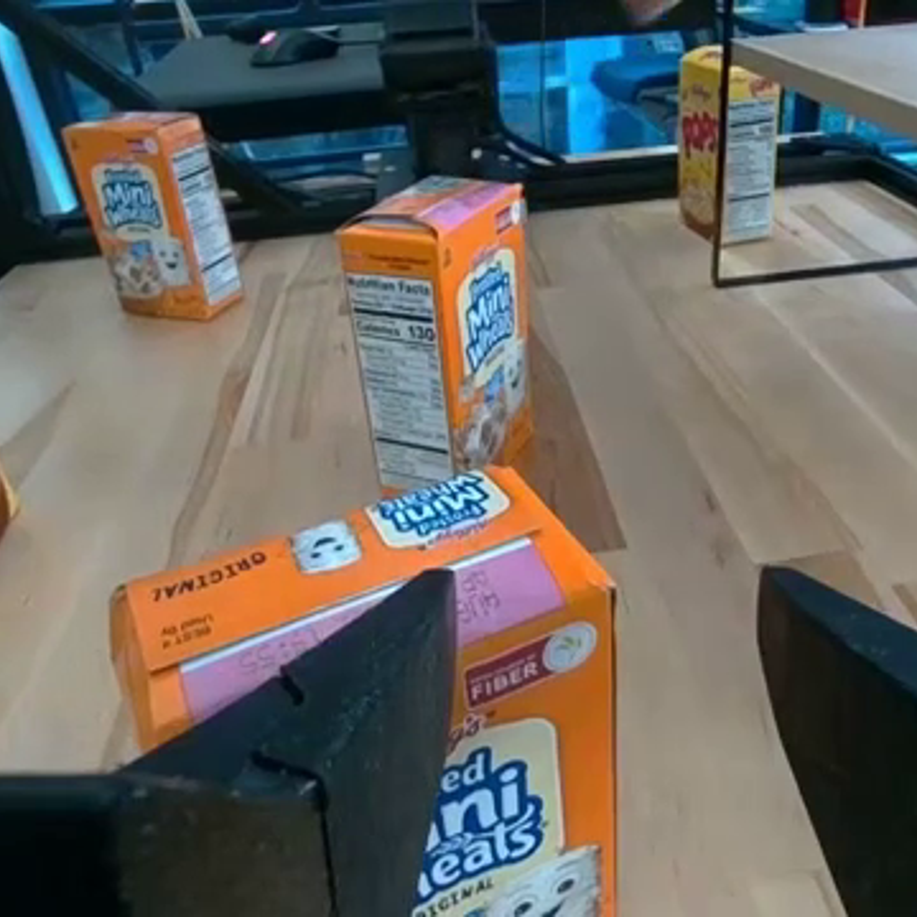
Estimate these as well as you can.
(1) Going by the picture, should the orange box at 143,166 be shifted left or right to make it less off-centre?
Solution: Right
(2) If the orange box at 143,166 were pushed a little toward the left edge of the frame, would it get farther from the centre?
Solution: Yes
